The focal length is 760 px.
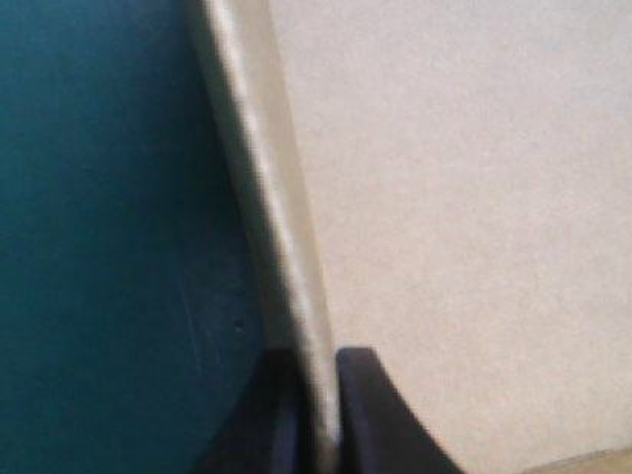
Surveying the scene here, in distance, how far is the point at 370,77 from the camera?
176 millimetres

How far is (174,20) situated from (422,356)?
10.1cm

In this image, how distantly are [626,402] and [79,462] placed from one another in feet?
0.473

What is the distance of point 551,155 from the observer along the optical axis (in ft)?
0.612

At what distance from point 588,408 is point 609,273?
0.037 m

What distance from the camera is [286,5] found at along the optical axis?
16.8cm

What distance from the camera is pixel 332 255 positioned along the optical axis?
18.1cm

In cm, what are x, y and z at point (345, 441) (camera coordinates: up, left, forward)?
(-2.6, -0.4, 9.7)

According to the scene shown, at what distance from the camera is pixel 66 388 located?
0.189m

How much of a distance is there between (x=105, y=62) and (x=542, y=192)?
10.9 cm

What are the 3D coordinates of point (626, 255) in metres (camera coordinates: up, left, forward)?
(-0.005, -0.080, 0.197)

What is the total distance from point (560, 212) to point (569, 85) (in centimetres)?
3.2

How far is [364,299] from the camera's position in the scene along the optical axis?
18.6 cm

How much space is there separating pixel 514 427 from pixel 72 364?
11.4cm

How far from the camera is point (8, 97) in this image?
166 millimetres

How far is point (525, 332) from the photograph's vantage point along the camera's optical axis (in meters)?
0.197

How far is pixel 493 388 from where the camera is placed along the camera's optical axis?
0.199 meters

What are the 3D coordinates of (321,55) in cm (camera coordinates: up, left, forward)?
(4.2, -0.1, 17.3)
